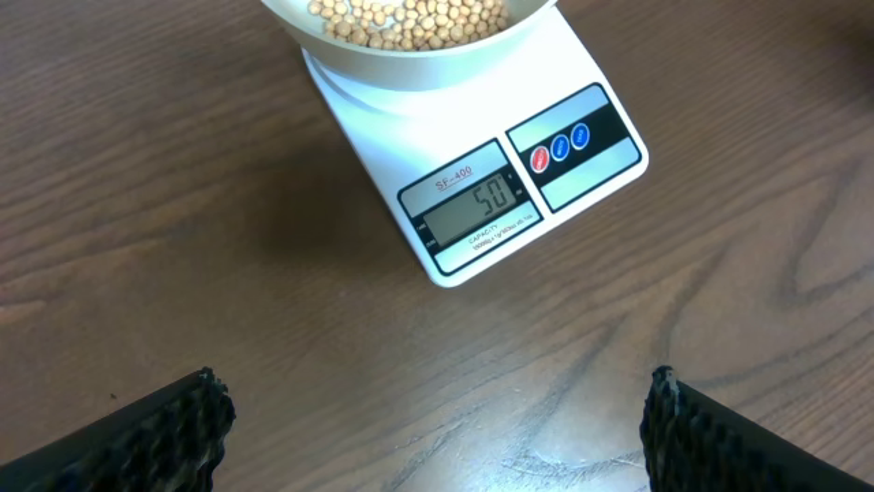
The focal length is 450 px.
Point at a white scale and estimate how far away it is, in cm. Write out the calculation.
Location: (496, 152)
Endpoints: (371, 175), (585, 49)
Apparent size = sqrt((585 - 371)^2 + (175 - 49)^2) = 248 px
Real size ≈ 15.1 cm
Distance from the camera = focal length * real size / apparent size = 450 * 15.1 / 248 = 27.4 cm
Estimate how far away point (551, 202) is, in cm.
25.8
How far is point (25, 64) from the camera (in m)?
0.274
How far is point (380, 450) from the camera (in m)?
0.244
